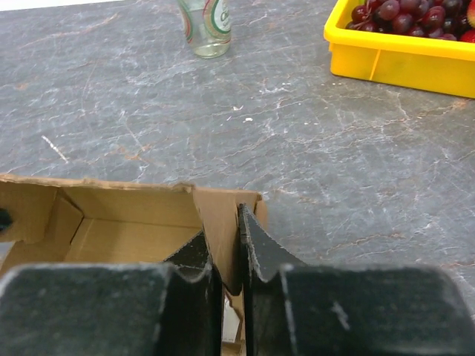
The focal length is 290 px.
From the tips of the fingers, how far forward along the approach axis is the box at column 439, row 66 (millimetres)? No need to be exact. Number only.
193

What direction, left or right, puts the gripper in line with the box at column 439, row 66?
right

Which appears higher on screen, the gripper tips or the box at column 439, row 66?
the box at column 439, row 66

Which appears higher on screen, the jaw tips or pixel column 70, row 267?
the jaw tips

